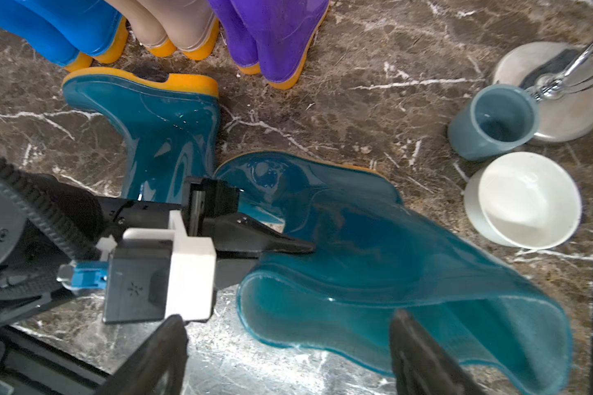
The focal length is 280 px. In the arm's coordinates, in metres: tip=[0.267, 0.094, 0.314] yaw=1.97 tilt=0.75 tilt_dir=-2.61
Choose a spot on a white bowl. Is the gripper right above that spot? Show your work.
White bowl: pixel (525, 204)
Spot straight below the gripper: (314, 273)
Error right in the image ≈ 0.278 m
Error up in the image ≈ 0.085 m
Image right, in the arm's axes = (cos(yaw), sin(yaw)) = (cos(1.97), sin(1.97)) = (-0.389, 0.921)
Image up, in the arm's axes = (-sin(yaw), cos(yaw)) = (-0.921, -0.389)
Move = error right · image right + error up · image up = 0.278 · (-0.389, 0.921) + 0.085 · (-0.921, -0.389) = (-0.186, 0.223) m
Goal = tip + move = (0.267, 0.094) + (-0.186, 0.223) = (0.081, 0.317) m
Length of the move = √((-0.186)² + 0.223²) = 0.290 m
Lined up (within 0.02 m)? 0.290 ≥ 0.02, so no
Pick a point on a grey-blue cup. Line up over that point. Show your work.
Grey-blue cup: pixel (496, 122)
Spot straight below the gripper: (314, 273)
Error right in the image ≈ 0.250 m
Error up in the image ≈ 0.186 m
Image right, in the arm's axes = (cos(yaw), sin(yaw)) = (cos(1.97), sin(1.97)) = (-0.389, 0.921)
Image up, in the arm's axes = (-sin(yaw), cos(yaw)) = (-0.921, -0.389)
Move = error right · image right + error up · image up = 0.250 · (-0.389, 0.921) + 0.186 · (-0.921, -0.389) = (-0.269, 0.158) m
Goal = tip + move = (0.267, 0.094) + (-0.269, 0.158) = (-0.002, 0.252) m
Length of the move = √((-0.269)² + 0.158²) = 0.312 m
Already lined up (within 0.02 m)? 0.312 ≥ 0.02, so no
